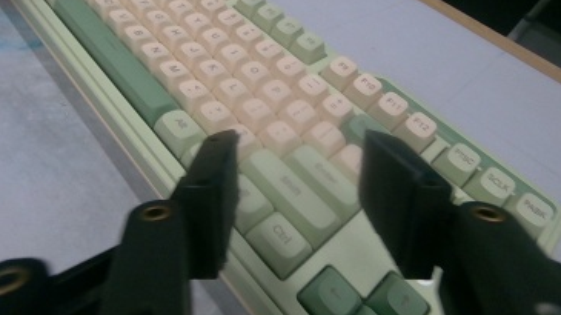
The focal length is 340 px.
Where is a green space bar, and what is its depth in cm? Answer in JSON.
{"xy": [139, 86], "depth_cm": 16.8}
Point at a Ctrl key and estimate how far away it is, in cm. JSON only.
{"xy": [278, 243], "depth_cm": 13.0}
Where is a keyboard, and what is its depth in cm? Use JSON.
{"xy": [191, 62], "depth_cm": 18.9}
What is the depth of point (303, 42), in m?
0.21
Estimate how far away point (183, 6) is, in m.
0.22
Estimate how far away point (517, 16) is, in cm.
134.6
